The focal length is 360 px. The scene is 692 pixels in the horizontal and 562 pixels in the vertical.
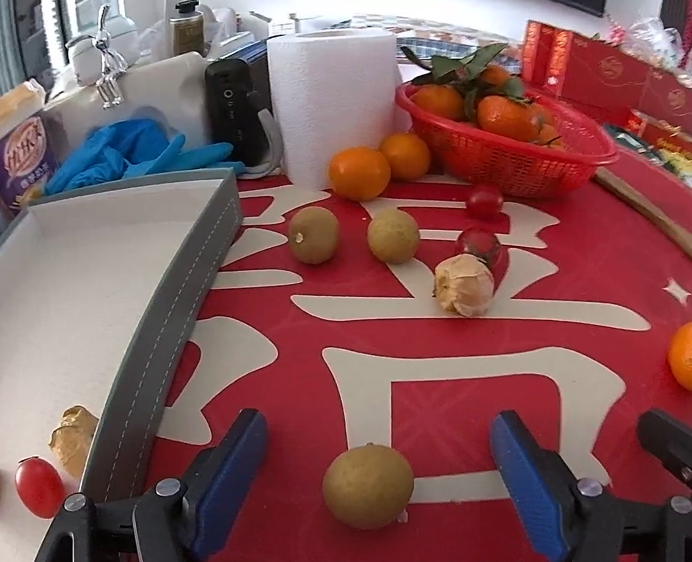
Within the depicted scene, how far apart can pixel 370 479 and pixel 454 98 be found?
0.744 feet

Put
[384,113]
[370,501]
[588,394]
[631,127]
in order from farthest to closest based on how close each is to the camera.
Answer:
[631,127], [384,113], [588,394], [370,501]

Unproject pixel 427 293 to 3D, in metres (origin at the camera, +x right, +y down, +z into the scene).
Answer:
(0.037, 0.006, 0.159)

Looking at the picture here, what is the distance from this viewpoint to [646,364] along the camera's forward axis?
0.123 metres

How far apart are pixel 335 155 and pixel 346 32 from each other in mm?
95

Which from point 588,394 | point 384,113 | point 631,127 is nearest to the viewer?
point 588,394

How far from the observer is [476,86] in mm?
202

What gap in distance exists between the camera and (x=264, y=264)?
0.582ft

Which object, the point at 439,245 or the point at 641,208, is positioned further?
the point at 641,208

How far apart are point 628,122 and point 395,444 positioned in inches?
63.04

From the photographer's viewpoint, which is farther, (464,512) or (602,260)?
(602,260)

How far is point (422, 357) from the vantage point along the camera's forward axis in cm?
13.6

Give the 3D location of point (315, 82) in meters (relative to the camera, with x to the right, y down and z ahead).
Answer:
(-0.019, -0.112, 0.177)

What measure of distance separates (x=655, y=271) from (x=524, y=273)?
4.36 inches

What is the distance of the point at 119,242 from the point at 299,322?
0.143m

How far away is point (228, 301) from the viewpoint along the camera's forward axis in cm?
16.1

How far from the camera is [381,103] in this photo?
20.2 centimetres

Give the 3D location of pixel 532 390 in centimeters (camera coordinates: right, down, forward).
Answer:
(7.3, 4.2, 12.1)

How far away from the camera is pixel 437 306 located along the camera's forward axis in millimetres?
154

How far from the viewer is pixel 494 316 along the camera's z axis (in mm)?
148

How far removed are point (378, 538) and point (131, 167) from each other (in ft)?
0.839

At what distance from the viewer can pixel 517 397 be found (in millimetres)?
120

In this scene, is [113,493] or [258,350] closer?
[113,493]
